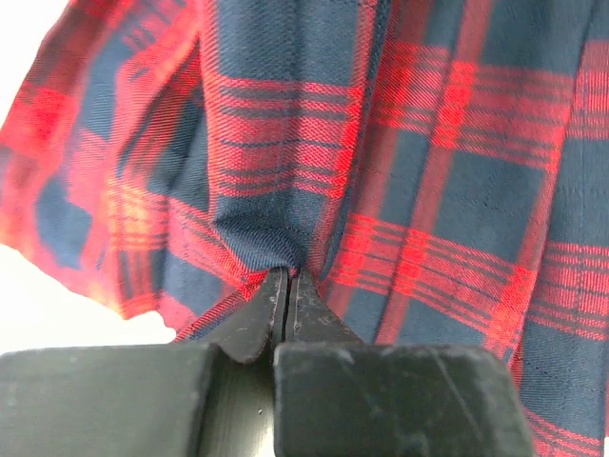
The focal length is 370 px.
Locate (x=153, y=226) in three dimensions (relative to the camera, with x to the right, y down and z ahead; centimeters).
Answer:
(-8.3, -0.4, 20.1)

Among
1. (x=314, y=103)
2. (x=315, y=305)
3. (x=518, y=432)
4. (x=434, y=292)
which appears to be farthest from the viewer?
(x=434, y=292)

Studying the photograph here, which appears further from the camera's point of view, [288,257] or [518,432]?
[288,257]

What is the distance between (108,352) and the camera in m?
0.03

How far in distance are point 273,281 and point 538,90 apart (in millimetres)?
137

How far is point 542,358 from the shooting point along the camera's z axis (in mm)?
170

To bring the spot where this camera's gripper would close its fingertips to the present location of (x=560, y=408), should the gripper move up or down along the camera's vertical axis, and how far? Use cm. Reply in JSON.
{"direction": "down", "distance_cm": 6.4}

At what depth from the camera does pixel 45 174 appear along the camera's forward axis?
20.9 cm

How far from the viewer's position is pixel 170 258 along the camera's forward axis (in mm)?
212

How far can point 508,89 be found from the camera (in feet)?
0.52

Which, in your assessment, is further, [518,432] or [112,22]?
[112,22]

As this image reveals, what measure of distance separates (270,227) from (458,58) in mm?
111

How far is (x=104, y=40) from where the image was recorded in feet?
0.62

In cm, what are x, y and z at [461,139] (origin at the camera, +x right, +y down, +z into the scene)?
(7.0, -4.3, 16.9)

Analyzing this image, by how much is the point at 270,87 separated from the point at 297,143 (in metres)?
0.02

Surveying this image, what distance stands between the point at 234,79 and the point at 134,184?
9.1 cm

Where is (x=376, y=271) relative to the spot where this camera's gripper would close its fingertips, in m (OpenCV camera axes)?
(0.041, 0.003, 0.038)

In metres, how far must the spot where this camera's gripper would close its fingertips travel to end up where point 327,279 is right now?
0.04

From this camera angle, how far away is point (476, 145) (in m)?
0.17

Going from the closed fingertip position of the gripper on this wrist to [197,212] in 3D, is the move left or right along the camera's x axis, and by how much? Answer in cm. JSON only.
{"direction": "left", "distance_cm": 4.9}

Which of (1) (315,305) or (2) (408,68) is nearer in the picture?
(1) (315,305)

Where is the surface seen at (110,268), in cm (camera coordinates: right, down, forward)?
(-11.1, 2.0, 21.0)

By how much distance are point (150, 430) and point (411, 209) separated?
16.4 cm

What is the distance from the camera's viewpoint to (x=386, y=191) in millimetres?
179

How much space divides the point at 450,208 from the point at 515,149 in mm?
37

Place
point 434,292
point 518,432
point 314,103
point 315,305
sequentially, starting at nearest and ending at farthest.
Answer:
point 518,432 → point 315,305 → point 314,103 → point 434,292

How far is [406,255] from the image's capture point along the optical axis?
183 millimetres
